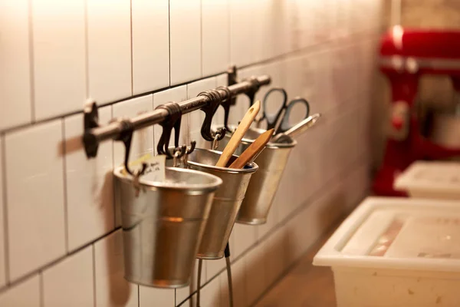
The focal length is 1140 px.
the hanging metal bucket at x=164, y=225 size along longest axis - 0.14m.
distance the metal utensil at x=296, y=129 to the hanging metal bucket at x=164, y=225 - 0.38m.
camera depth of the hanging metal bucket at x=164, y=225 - 1.36m.
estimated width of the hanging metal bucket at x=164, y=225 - 0.10m.
